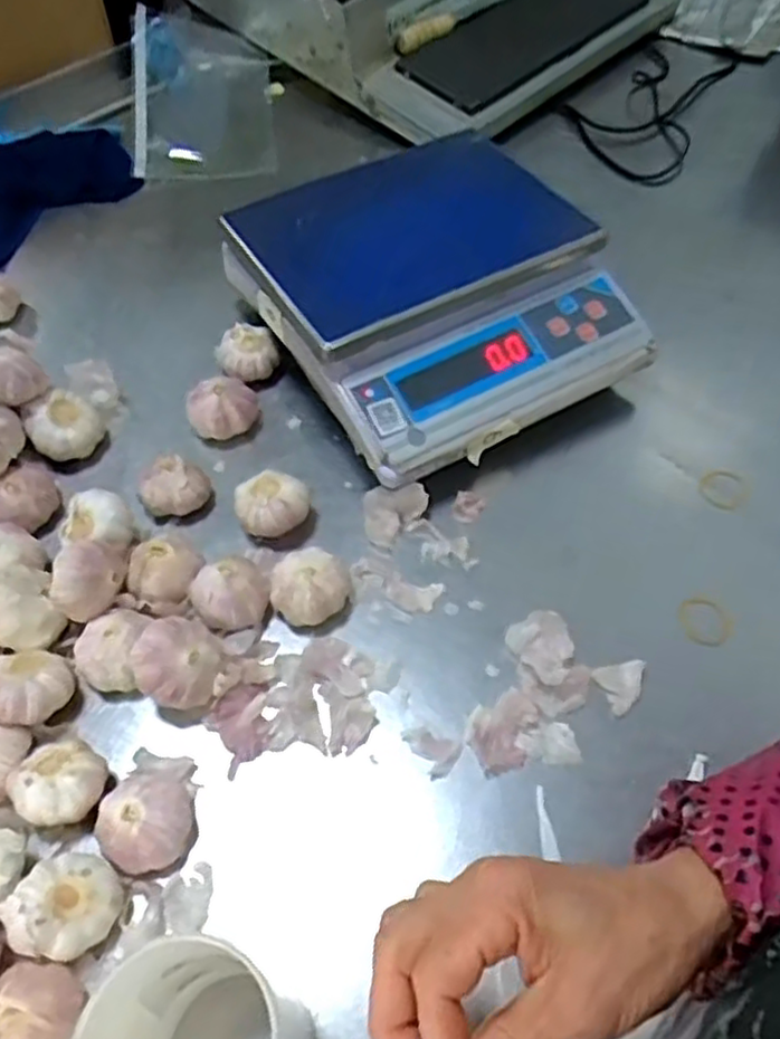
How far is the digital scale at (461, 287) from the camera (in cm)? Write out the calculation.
Edge pixels: (313, 388), (599, 225)
Real size: about 30.3 cm
Size in the image = sqrt((599 - 313)^2 + (388 - 225)^2) = 329 px
Focal length: about 780 px
Distance = focal length * real size / size in the image = 780 * 30.3 / 329 = 71.8 cm
